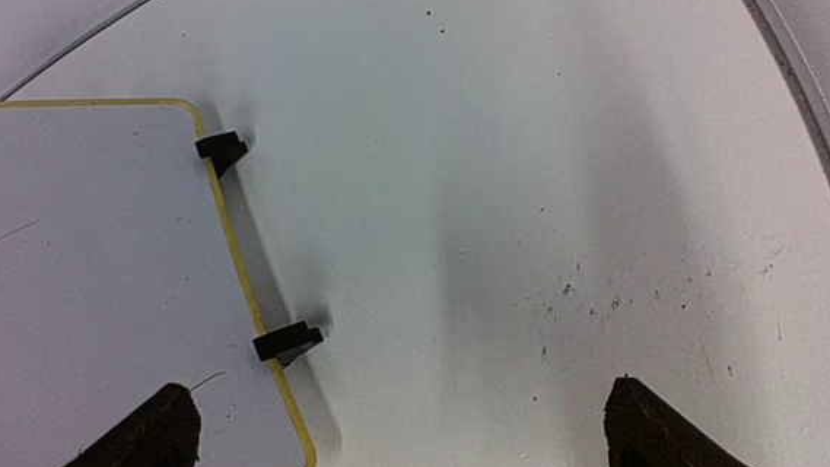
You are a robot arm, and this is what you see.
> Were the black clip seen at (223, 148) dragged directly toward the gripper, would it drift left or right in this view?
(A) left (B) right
B
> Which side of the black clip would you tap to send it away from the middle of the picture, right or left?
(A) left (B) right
B
